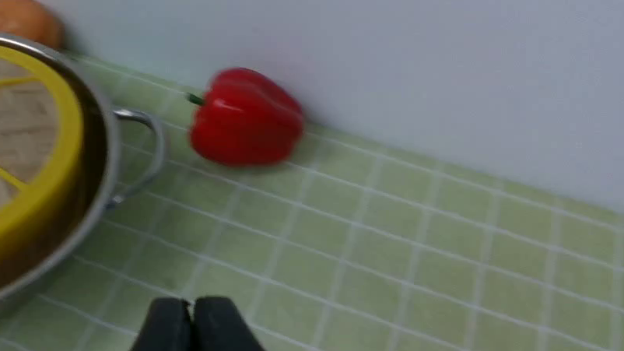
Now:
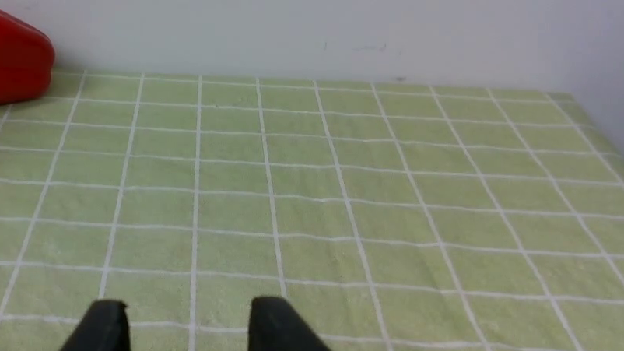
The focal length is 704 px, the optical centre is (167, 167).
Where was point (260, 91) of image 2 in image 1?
[492, 198]
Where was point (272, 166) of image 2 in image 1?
[478, 312]
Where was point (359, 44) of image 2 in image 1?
[617, 178]
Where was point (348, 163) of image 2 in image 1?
[557, 331]
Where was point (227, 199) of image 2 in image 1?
[424, 347]
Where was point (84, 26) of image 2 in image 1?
[332, 92]
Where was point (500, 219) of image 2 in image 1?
out of view
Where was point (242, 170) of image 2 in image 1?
[447, 310]
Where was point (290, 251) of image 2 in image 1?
out of view
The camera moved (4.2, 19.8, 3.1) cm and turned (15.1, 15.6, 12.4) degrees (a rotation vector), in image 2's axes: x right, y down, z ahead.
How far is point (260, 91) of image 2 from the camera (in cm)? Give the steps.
Same point in image 1: (492, 198)
Lens distortion: small
With the camera's turn undone = (492, 198) rotated by (-15.1, -15.6, -12.4) degrees = (307, 331)
Disparity in y = 331 - 91 = 240 px
Pixels from centre = 331 - 167 = 164 px
Depth = (focal length * move down - pixels from centre * move ahead) / disparity = (704 * 19.8 - 164 * 3.1) / 240 = (13939.2 - 508.4) / 240 = 13430.8 / 240 = 56.0 cm
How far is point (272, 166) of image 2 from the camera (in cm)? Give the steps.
Same point in image 1: (478, 312)
Lens distortion: small
With the camera's turn undone = (478, 312) rotated by (-15.1, -15.6, -12.4) degrees = (327, 446)
Disparity in y = 446 - 166 = 280 px
Pixels from centre = 446 - 167 = 279 px
Depth = (focal length * move down - pixels from centre * move ahead) / disparity = (704 * 19.8 - 279 * 3.1) / 280 = (13939.2 - 864.9) / 280 = 13074.3 / 280 = 46.7 cm
